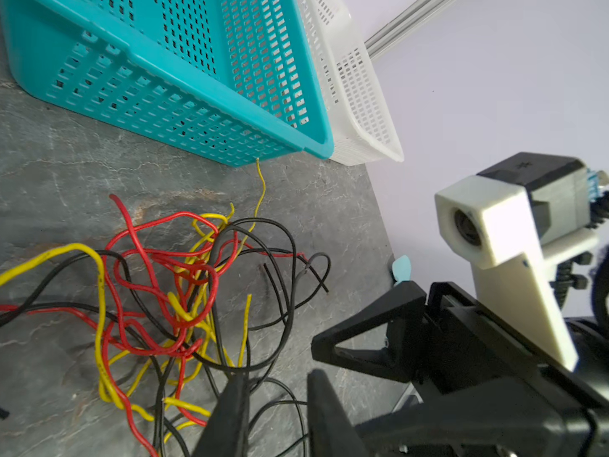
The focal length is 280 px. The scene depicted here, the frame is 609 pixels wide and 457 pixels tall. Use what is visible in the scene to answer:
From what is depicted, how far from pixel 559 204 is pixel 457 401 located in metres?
0.084

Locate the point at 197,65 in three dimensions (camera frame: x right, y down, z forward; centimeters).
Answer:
(-12.4, -17.5, 31.3)

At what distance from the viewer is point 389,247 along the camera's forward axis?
68.6 centimetres

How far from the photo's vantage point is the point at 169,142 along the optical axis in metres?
0.236

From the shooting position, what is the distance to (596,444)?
0.115 meters

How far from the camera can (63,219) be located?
163 millimetres

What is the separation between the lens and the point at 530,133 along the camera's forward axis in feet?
2.080

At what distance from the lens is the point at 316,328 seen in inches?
13.85

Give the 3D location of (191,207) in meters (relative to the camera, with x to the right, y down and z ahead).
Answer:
(-0.105, -0.018, 0.250)

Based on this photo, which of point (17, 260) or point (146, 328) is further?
point (146, 328)

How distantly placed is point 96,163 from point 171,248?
0.079 metres

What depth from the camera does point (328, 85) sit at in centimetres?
39.1

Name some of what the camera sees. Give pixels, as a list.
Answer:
- cables (170, 293)

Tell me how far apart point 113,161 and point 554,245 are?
264mm

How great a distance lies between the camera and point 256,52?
335 mm

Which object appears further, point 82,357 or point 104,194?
point 104,194

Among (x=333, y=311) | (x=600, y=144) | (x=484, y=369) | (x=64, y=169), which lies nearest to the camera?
(x=484, y=369)

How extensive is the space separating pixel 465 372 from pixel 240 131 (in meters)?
0.208
